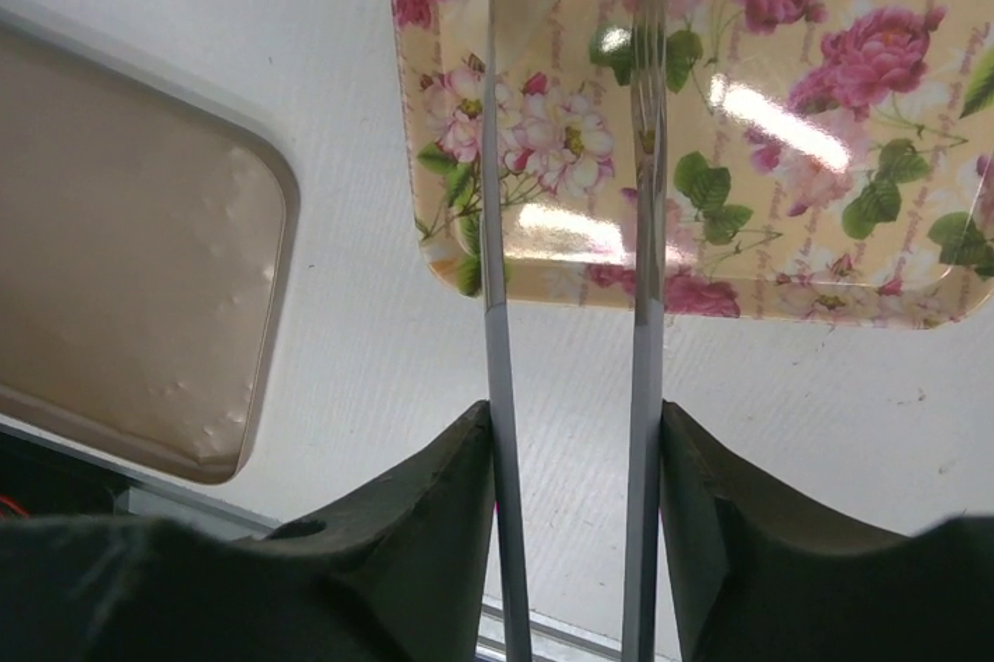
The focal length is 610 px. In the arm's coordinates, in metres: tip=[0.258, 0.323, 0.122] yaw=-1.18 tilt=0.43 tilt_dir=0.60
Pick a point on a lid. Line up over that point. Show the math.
Lid: pixel (116, 280)
Where the gripper would land: (604, 275)
Gap right in the picture ≈ -0.216 m
Gap up in the picture ≈ -0.012 m
Picture right, in the arm's axes = (cos(yaw), sin(yaw)) = (cos(-1.18), sin(-1.18)) = (0.381, -0.925)
Picture up, in the arm's axes = (-sin(yaw), cos(yaw)) = (0.925, 0.381)
Move = gap right * picture right + gap up * picture up = -0.216 * (0.381, -0.925) + (-0.012) * (0.925, 0.381) = (-0.093, 0.195) m
Target = tip + move = (0.258, 0.323) + (-0.093, 0.195) = (0.165, 0.518) m
Distance to move = sqrt((-0.093)^2 + 0.195^2) = 0.216 m
Already lined up (within 0.02 m)? 0.216 >= 0.02, so no
